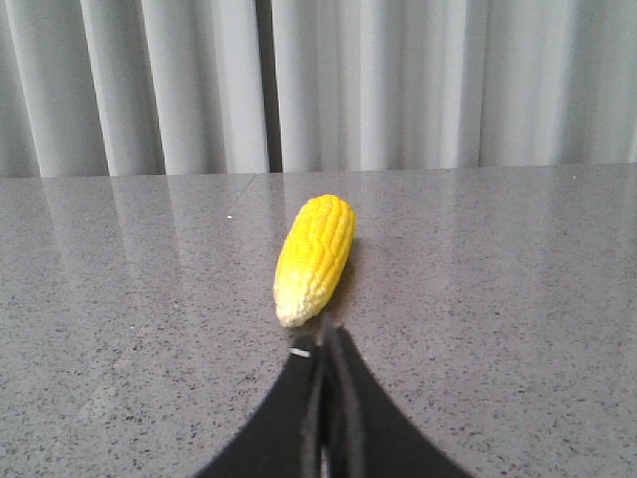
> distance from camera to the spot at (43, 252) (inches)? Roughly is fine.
19 in
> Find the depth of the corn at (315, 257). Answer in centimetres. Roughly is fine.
35 cm
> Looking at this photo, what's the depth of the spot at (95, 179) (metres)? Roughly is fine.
0.76 m
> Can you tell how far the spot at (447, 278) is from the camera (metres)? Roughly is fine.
0.40 m
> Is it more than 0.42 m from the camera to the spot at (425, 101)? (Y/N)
Y
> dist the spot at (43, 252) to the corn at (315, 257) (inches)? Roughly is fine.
11 in
